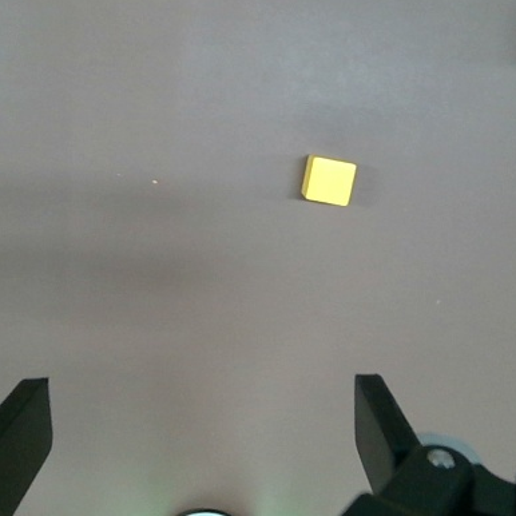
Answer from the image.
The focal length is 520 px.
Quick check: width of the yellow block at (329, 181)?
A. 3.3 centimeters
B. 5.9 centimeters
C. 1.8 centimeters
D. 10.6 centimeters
B
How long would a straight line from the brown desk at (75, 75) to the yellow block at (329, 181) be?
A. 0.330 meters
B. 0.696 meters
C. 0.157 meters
A
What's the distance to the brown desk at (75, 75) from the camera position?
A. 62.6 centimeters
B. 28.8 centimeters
A
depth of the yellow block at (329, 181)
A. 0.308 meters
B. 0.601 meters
B
